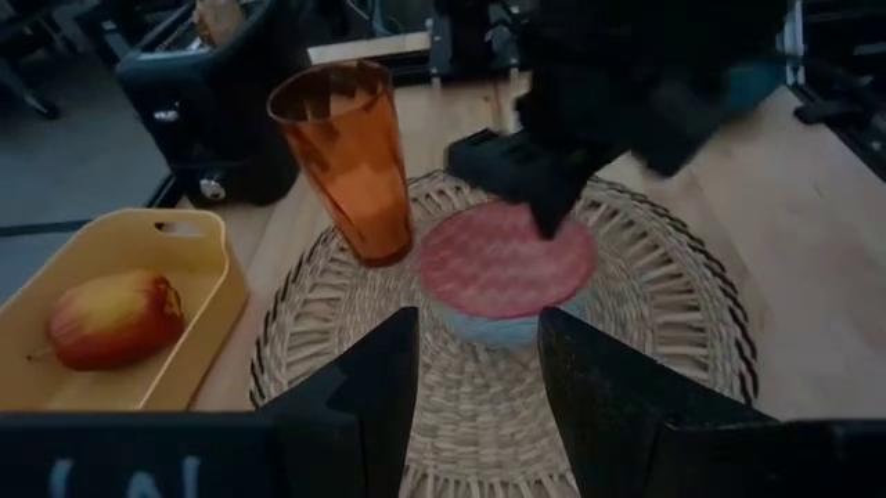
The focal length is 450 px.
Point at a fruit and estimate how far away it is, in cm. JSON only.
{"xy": [115, 318], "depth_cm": 33.9}
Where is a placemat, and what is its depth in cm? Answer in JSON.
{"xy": [659, 292], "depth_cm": 35.1}
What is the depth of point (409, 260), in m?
0.412
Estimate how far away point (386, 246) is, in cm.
39.5
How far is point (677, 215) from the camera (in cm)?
40.9
